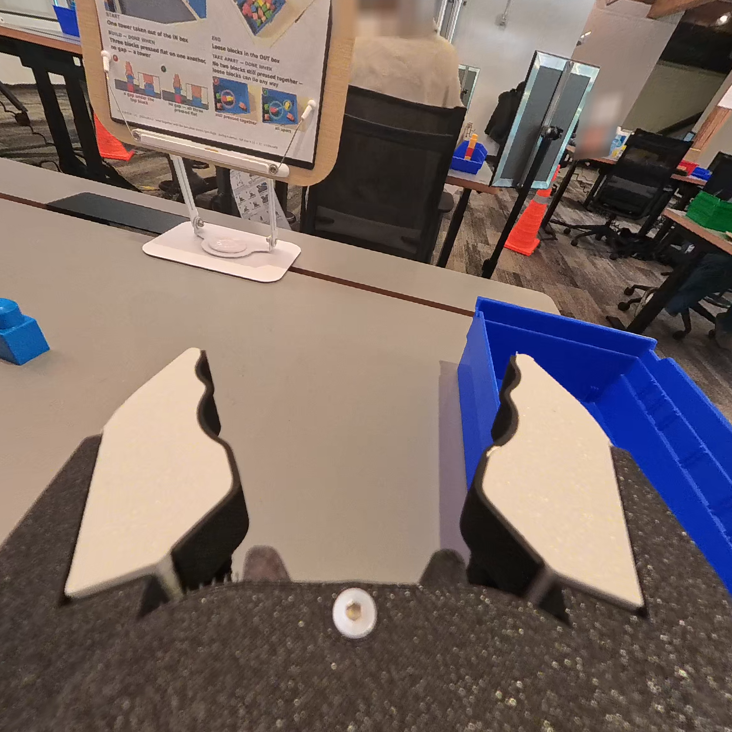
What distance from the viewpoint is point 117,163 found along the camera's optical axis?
10.358ft

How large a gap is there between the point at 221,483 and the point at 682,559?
85mm

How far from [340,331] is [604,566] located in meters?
0.441

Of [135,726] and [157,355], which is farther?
[157,355]

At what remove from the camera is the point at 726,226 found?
1.818m

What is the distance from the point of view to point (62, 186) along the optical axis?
0.674m

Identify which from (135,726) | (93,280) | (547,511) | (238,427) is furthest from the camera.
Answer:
(93,280)

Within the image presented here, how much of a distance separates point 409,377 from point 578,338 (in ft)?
0.672

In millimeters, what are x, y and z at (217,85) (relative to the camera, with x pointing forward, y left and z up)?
(445, 190, 357)

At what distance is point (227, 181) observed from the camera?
7.997ft

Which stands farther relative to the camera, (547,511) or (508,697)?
(547,511)

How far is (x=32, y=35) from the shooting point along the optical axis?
1.497 meters

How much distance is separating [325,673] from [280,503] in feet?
0.859

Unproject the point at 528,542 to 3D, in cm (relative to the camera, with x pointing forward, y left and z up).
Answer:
(6.3, -2.9, -3.1)

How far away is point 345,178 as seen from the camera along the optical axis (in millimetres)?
1227

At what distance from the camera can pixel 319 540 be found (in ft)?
0.883

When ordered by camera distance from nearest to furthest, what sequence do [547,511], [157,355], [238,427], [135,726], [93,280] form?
[135,726]
[547,511]
[238,427]
[157,355]
[93,280]

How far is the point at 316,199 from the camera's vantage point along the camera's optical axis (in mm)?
1294

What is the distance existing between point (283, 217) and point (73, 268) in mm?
1484

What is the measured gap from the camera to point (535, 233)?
3.197 metres

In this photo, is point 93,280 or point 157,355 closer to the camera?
point 157,355

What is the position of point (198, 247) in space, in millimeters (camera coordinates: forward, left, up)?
(588, 285, 202)
